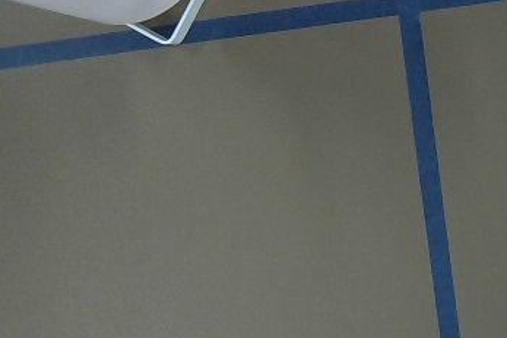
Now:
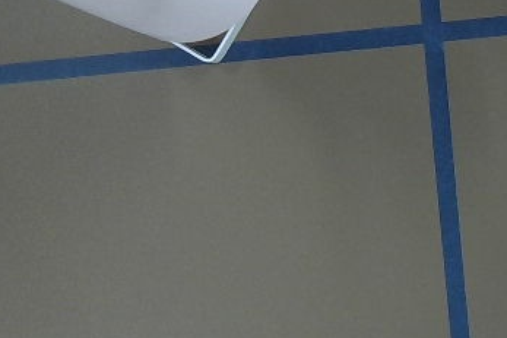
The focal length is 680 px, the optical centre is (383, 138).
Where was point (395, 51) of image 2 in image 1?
[367, 25]
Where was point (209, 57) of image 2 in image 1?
[167, 39]
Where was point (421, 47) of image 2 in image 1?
[396, 19]
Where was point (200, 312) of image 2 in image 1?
[175, 308]
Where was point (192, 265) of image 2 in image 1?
[163, 259]
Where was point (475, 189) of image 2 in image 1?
[459, 170]
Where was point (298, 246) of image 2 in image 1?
[274, 236]
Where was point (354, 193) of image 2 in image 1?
[330, 179]
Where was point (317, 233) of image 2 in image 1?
[293, 222]
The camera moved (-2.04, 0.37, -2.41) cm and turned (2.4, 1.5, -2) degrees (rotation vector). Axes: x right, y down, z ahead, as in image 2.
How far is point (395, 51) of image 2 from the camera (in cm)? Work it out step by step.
Same point in image 1: (367, 25)
Lens distortion: small
Corrected for the turn = (367, 25) rotated by (-2.4, -1.5, 2) degrees = (353, 53)
Parallax in x = 353 − 395 = -42 px
Pixels from centre = 353 − 383 = -30 px
Depth = (focal length × move right − pixels from centre × move ahead) / parallax = (680 × (-2.04) − (-30) × (-2.41)) / (-42) = (-1387.2 − 72.3) / (-42) = -1459.5 / (-42) = 34.8 cm
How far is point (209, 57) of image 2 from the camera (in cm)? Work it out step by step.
Same point in image 1: (167, 39)
Lens distortion: small
Corrected for the turn = (167, 39) rotated by (-2.4, -1.5, 2) degrees = (152, 59)
Parallax in x = 152 − 209 = -57 px
Pixels from centre = 152 − 383 = -231 px
Depth = (focal length × move right − pixels from centre × move ahead) / parallax = (680 × (-2.04) − (-231) × (-2.41)) / (-57) = (-1387.2 − 556.71) / (-57) = -1943.91 / (-57) = 34.1 cm
